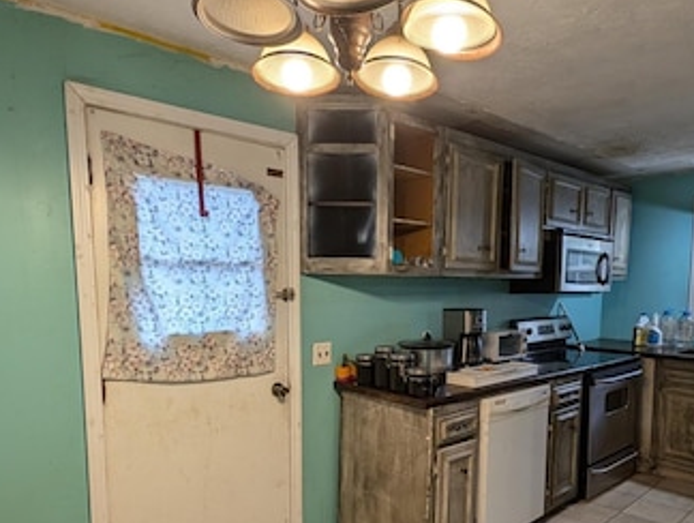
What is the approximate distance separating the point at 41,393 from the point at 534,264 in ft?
9.53

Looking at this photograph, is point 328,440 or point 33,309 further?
point 328,440

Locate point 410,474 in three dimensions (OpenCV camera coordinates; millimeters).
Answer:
(315, 1054, 2339)

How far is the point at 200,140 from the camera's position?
2.40 m

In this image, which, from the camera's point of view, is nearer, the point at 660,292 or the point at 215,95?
the point at 215,95

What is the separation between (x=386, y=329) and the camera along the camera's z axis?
3.01 m

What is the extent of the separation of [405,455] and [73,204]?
1.77m

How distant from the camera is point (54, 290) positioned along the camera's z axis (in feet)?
6.66

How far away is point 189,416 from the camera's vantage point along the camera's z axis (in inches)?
90.0

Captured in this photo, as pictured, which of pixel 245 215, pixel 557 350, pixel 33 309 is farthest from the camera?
pixel 557 350

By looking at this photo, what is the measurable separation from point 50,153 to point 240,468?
1.54 meters

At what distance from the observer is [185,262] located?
2296mm

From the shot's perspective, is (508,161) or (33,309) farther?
(508,161)

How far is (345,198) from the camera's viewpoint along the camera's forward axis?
272 cm

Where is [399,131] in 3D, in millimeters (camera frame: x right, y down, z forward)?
(301, -656, 2854)

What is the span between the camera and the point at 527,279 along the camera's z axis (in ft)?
12.1

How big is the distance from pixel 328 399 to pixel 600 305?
3.24m

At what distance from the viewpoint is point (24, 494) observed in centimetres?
191

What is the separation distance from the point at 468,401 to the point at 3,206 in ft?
6.79

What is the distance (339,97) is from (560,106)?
1223 mm

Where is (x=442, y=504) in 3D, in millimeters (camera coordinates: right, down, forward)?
(468, 1191, 2289)

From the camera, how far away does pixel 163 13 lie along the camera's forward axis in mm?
2149

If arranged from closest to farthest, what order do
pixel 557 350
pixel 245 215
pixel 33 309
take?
1. pixel 33 309
2. pixel 245 215
3. pixel 557 350
